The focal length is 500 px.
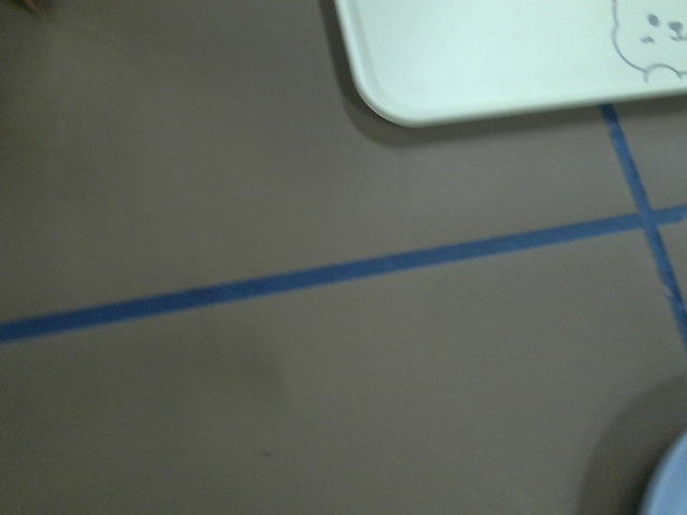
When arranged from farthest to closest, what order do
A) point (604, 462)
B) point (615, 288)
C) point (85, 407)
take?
point (615, 288), point (604, 462), point (85, 407)

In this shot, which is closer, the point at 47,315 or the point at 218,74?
the point at 47,315

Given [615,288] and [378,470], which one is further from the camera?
[615,288]

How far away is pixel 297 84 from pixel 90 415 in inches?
8.22

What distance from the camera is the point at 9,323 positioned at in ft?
0.81

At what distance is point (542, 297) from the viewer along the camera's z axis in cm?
28.6

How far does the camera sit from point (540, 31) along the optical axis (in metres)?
0.32

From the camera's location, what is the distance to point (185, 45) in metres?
0.29

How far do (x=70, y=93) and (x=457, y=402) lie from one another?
0.27m

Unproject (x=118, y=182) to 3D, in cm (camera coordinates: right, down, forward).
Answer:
(-12.1, -4.2, 26.8)

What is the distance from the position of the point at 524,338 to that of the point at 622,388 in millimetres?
63

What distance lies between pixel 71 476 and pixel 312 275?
150 millimetres

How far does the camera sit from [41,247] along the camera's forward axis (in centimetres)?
25.6

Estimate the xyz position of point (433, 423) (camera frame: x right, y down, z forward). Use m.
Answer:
(0.047, 0.086, 0.263)

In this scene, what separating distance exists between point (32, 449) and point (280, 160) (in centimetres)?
18.9

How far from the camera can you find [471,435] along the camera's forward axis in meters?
0.26

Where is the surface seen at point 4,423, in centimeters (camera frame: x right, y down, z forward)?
(-16.1, 7.7, 23.5)

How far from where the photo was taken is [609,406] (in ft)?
0.91

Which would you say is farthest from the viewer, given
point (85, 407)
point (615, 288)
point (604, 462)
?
point (615, 288)

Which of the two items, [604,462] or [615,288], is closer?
[604,462]

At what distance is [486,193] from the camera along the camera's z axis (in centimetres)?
29.4

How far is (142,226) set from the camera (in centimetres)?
26.4

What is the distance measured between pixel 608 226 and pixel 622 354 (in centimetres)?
7.5
